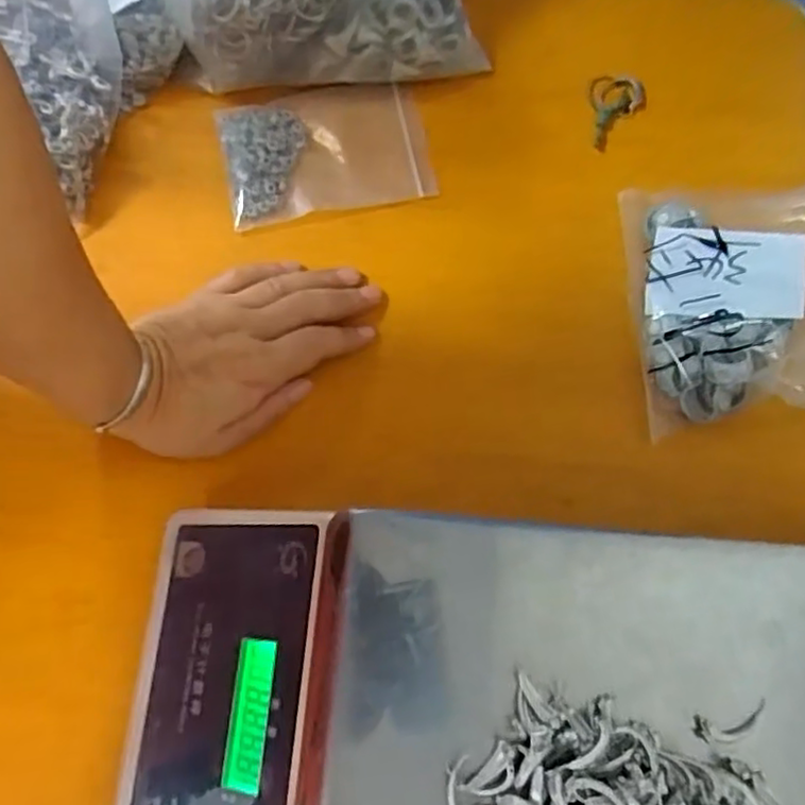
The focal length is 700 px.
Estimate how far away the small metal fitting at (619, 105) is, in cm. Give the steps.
Edge pixels: (602, 76), (602, 151)
Actual size ≈ 4.6 cm
Size in the image = 151 - 76 = 75 px
Distance from the camera = focal length * actual size / size in the image = 700 * 4.6 / 75 = 42.9 cm
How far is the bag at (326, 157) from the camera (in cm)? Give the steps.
Edge pixels: (225, 170), (424, 133)
Actual size ≈ 12.1 cm
Size in the image = sqrt((424 - 225)^2 + (170 - 133)^2) = 202 px
Distance from the camera = focal length * actual size / size in the image = 700 * 12.1 / 202 = 41.9 cm
